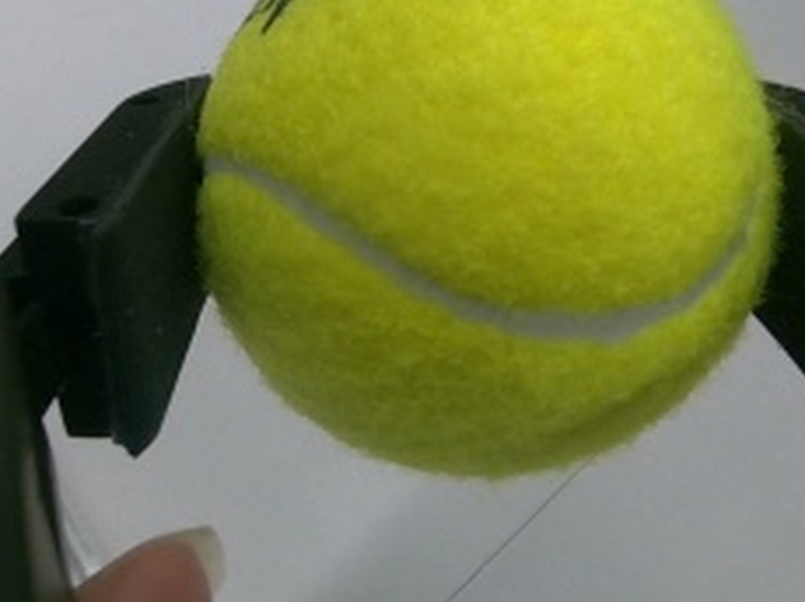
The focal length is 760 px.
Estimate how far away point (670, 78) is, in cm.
7.8
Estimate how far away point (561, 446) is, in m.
0.083
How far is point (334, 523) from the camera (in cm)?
21.0
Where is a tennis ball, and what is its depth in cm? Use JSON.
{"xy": [488, 194], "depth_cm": 7.3}
